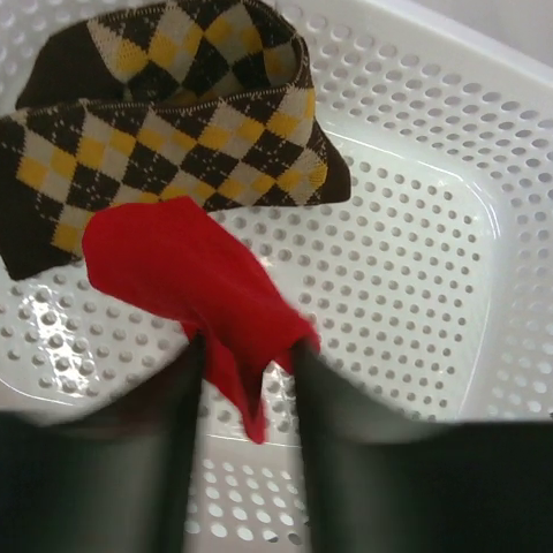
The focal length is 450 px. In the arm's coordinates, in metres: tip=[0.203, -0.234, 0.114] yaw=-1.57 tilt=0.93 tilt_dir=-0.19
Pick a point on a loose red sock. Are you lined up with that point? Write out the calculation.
Loose red sock: at (187, 271)
Spot straight below the gripper: (244, 335)
Gap right in the picture ≈ -0.019 m
Gap up in the picture ≈ 0.021 m
Picture right, in the arm's axes = (cos(yaw), sin(yaw)) = (cos(-1.57), sin(-1.57)) = (0.001, -1.000)
Picture up, in the arm's axes = (-sin(yaw), cos(yaw)) = (1.000, 0.001)
Move = gap right × picture right + gap up × picture up = -0.019 × (0.001, -1.000) + 0.021 × (1.000, 0.001) = (0.021, 0.019) m
Target = tip + move = (0.203, -0.234) + (0.021, 0.019) = (0.224, -0.215) m
Length of the move = √(0.021² + 0.019²) = 0.028 m
Lined up (within 0.02 m)? 0.028 ≥ 0.02, so no
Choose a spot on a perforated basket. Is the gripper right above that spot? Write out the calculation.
Perforated basket: at (520, 289)
Spot straight below the gripper: (244, 335)
Gap right in the picture ≈ 0.198 m
Gap up in the picture ≈ 0.015 m
Picture right, in the arm's axes = (cos(yaw), sin(yaw)) = (cos(-1.57), sin(-1.57)) = (0.001, -1.000)
Picture up, in the arm's axes = (-sin(yaw), cos(yaw)) = (1.000, 0.001)
Move = gap right × picture right + gap up × picture up = 0.198 × (0.001, -1.000) + 0.015 × (1.000, 0.001) = (0.015, -0.198) m
Target = tip + move = (0.203, -0.234) + (0.015, -0.198) = (0.218, -0.432) m
Length of the move = √(0.015² + (-0.198)²) = 0.199 m
Lined up (within 0.02 m)? 0.199 ≥ 0.02, so no
